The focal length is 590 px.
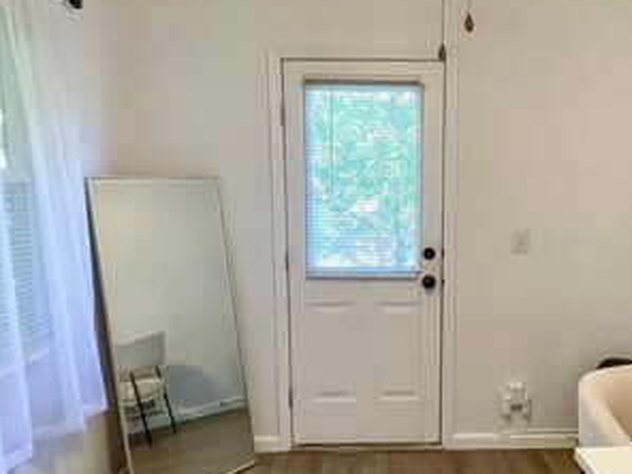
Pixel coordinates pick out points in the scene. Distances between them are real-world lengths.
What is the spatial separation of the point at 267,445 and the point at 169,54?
205 centimetres

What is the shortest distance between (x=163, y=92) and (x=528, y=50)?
71.7 inches

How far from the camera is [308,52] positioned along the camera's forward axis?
2923 millimetres

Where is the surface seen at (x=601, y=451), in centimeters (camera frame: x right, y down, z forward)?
(75, 57, 144)

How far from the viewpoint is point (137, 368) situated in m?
2.70

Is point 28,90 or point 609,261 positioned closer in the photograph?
point 28,90

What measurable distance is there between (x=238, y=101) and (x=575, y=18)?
172 cm

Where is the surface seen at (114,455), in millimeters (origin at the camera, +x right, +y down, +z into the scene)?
(-919, 1027, 2847)

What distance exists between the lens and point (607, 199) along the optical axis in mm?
2859

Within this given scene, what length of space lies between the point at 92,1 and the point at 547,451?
309cm

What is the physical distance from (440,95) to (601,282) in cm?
128

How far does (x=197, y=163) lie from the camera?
305cm

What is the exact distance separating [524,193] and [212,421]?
76.1 inches

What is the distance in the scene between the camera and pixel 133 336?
269cm

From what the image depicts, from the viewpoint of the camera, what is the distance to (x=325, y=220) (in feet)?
9.87

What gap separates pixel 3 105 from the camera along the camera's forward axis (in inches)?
78.8

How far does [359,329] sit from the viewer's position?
3.05 meters

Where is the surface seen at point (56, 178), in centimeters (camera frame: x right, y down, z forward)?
(-88, -20, 219)

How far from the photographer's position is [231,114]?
3015mm

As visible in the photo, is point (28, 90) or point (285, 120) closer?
point (28, 90)

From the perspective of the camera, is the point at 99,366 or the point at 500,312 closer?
the point at 99,366
